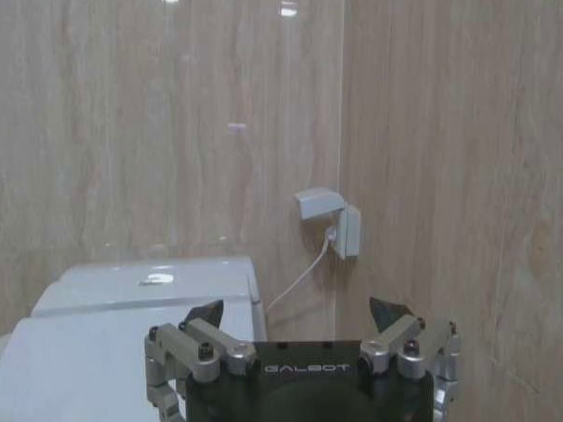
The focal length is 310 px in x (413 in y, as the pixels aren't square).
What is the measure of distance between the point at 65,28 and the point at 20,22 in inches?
3.94

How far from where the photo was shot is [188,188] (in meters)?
0.813

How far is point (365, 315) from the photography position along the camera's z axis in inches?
29.34

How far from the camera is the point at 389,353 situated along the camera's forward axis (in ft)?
0.420

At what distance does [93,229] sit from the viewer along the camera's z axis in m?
0.778

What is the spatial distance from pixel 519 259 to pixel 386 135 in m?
0.346

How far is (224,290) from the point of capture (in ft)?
1.886

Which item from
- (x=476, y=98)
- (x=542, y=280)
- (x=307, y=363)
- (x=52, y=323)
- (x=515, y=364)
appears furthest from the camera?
(x=52, y=323)

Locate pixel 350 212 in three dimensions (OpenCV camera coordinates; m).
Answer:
(0.174, 0.003, 0.762)

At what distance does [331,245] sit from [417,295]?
34.4 centimetres

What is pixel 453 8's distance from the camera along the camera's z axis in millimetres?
467

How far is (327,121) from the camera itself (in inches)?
34.72

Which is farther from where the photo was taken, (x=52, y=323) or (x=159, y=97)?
(x=159, y=97)

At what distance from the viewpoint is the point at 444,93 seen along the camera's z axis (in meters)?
0.488

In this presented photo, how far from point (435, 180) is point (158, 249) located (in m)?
0.671

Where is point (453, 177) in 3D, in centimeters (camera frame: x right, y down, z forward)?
(26.8, -3.9, 46.7)

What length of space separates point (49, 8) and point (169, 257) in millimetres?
540

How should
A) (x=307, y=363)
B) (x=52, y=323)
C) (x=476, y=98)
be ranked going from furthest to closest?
(x=52, y=323), (x=476, y=98), (x=307, y=363)

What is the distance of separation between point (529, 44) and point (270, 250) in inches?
25.61

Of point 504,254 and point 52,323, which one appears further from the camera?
point 52,323

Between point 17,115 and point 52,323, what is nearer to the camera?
point 52,323

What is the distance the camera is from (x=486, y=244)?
40.7 centimetres

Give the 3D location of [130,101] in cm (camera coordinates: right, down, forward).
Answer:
(-38.2, -20.9, 77.2)
